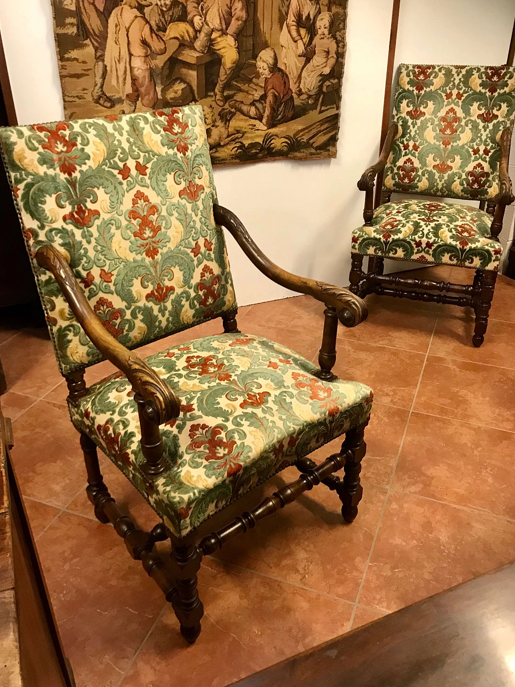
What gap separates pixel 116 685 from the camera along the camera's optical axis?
1163 millimetres

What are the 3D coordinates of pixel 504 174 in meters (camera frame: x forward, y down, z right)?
(2.44, -0.77, 1.12)

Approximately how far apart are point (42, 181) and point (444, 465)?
1.46m

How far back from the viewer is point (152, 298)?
52.9 inches

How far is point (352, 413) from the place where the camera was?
1.30 metres

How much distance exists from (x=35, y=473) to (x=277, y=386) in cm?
97

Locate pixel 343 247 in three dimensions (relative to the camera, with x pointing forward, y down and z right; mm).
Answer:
(2941, -529, 473)

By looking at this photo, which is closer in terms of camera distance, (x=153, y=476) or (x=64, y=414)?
(x=153, y=476)

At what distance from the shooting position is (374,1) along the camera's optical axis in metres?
2.44

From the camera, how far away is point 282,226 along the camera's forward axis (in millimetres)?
2719

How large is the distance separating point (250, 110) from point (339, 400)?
1.61 metres

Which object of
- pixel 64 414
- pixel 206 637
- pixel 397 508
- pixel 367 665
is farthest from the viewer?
pixel 64 414

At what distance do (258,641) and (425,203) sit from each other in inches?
84.8

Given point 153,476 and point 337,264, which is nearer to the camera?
point 153,476

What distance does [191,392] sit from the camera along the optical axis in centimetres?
122

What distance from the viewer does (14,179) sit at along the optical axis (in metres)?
1.12

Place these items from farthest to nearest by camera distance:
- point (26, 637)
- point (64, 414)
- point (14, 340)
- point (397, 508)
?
1. point (14, 340)
2. point (64, 414)
3. point (397, 508)
4. point (26, 637)

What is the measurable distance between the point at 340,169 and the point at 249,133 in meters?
0.57

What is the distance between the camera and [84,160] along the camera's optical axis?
3.94 feet

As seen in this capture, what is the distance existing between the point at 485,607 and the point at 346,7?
2.43 metres

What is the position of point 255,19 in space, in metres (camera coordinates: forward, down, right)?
(2.20, -1.33, -0.01)

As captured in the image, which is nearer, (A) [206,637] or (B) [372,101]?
(A) [206,637]

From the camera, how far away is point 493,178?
2623 mm
